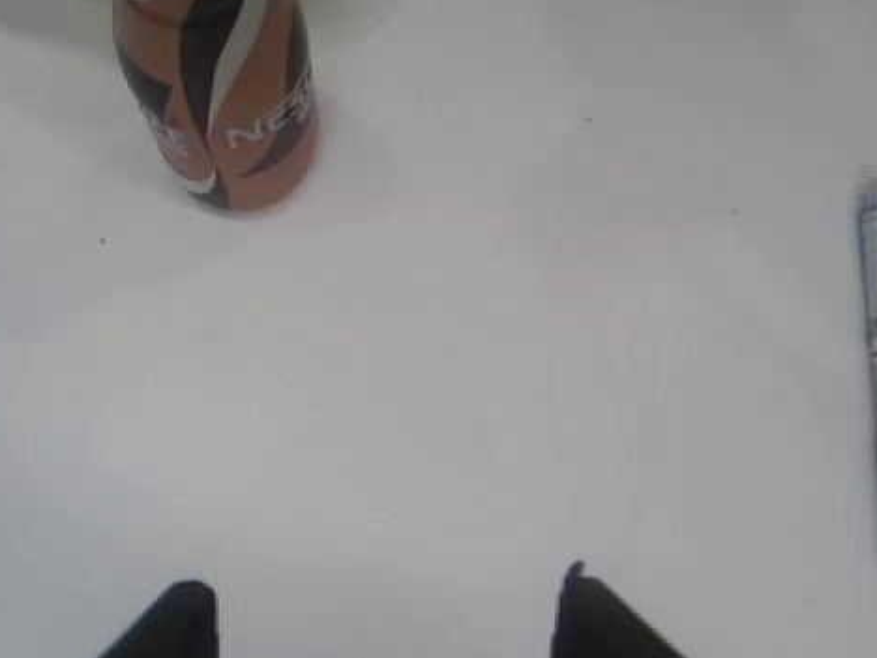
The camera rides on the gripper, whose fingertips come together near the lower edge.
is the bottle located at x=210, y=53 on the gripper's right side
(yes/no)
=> No
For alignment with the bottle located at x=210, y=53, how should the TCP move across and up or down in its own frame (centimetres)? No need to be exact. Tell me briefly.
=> It's 5 cm to the left and 7 cm up.
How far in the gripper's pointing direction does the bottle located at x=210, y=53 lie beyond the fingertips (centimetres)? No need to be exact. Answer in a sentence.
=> Along the tool axis, the bottle located at x=210, y=53 sits beyond the tool tip by 16 cm.
